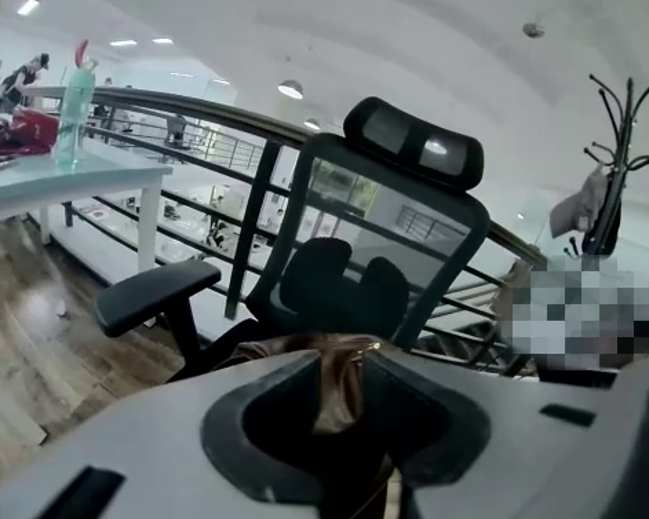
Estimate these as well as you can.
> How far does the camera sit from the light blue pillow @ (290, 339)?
Not in frame
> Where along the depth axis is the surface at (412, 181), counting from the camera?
464 mm
